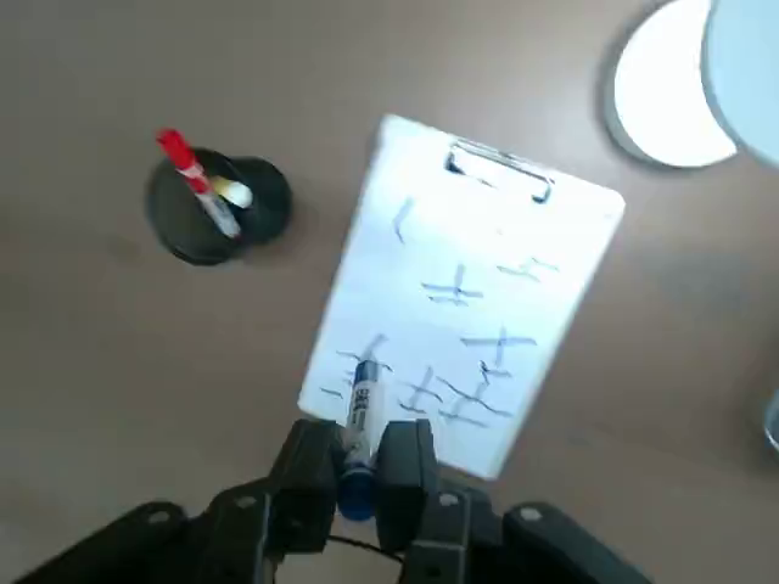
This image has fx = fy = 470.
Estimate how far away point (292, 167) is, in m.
0.442
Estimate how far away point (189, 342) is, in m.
0.502
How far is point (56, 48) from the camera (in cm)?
44.1
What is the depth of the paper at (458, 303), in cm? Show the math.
Real size ≈ 22.4 cm
Edge pixels: (341, 263), (562, 339)
Size in pixels = sqrt((562 - 341)^2 + (339 - 263)^2) = 234 px
Depth = focal length * real size / size in pixels = 470 * 22.4 / 234 = 45.0 cm
